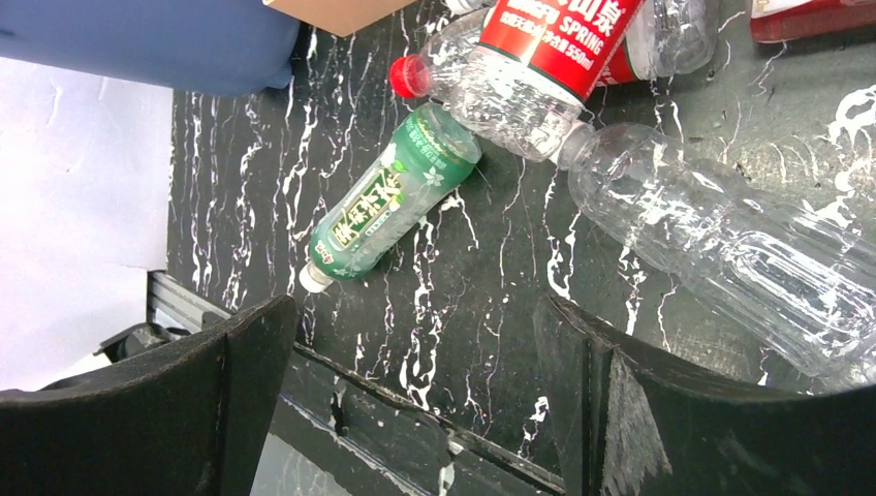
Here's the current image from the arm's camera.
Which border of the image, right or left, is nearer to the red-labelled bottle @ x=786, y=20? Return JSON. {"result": "right"}
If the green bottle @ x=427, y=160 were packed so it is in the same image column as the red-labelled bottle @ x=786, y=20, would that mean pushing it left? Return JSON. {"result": "no"}
